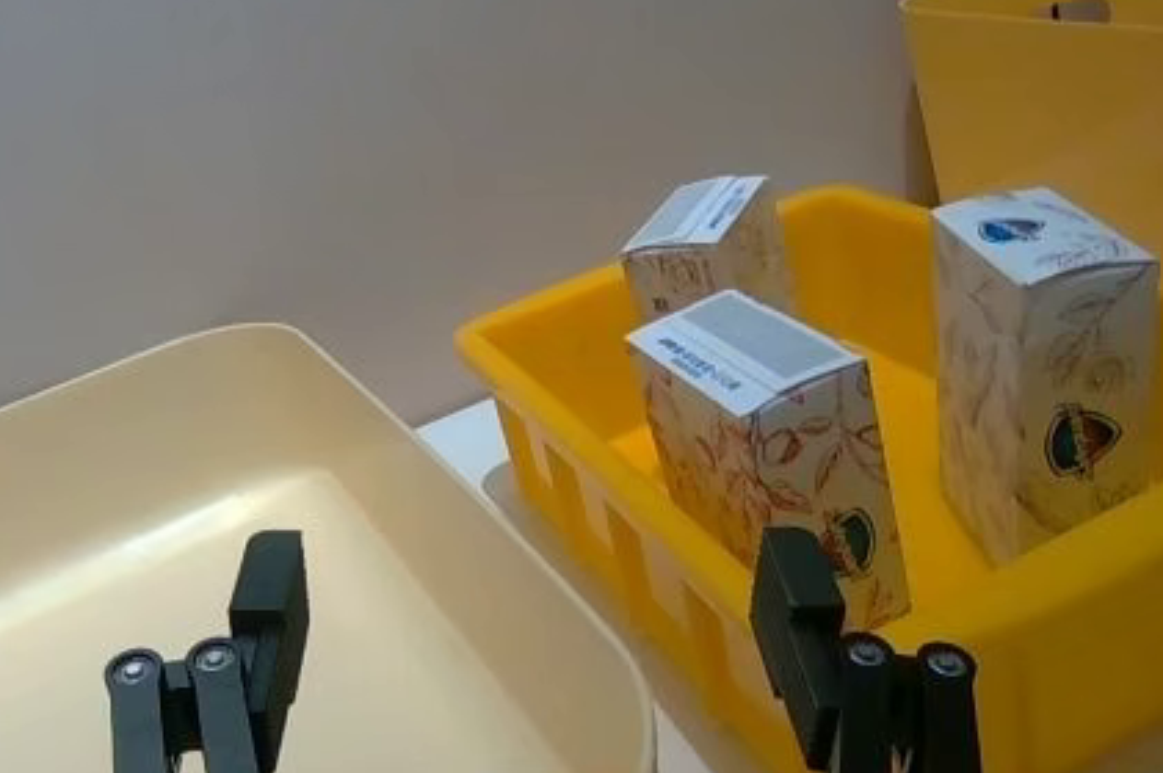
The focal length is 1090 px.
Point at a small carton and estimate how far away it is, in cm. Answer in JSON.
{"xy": [1045, 299], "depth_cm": 26.5}
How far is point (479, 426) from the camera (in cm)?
50.4
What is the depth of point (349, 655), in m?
0.366
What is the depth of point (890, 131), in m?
0.564
